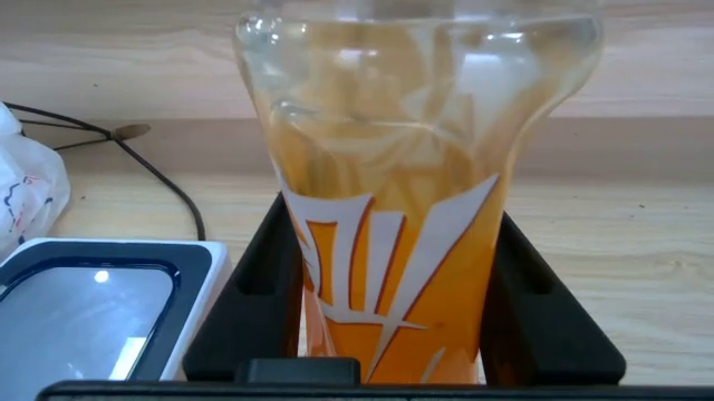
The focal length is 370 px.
**I want to know how far the white barcode scanner @ (x=100, y=301) is from the camera.**
It's about 12.9 cm away.

**How much more depth does the point at (x=685, y=81) have than the point at (x=594, y=302)?**
That's about 15.7 cm.

**need distance the white barcode scanner @ (x=100, y=301) to the point at (x=137, y=198)**
Estimated: 21.0 cm.

**Which one's nearer, the point at (x=179, y=149) or the point at (x=137, y=198)?**
The point at (x=137, y=198) is closer.

**Does the point at (x=647, y=40) fall at a range of less than 10 cm from the camera?**
Nope.

